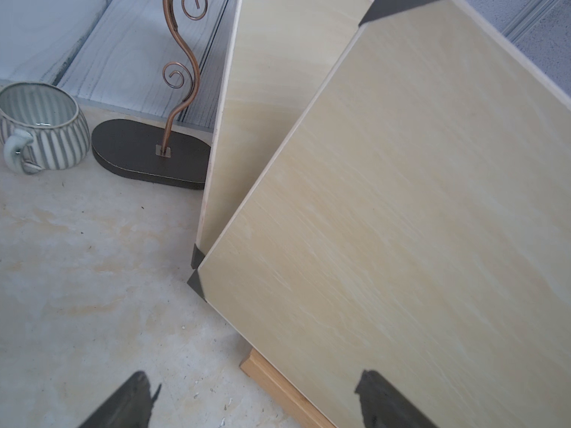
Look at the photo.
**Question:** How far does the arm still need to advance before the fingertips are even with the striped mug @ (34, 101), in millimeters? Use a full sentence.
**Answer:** The remaining forward travel before the fingers are even with the striped mug @ (34, 101) is 315 mm.

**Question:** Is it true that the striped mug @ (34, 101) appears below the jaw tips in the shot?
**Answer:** No.

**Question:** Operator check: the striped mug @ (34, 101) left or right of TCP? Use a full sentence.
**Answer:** Horizontally, the striped mug @ (34, 101) is offset from the gripper to the left.

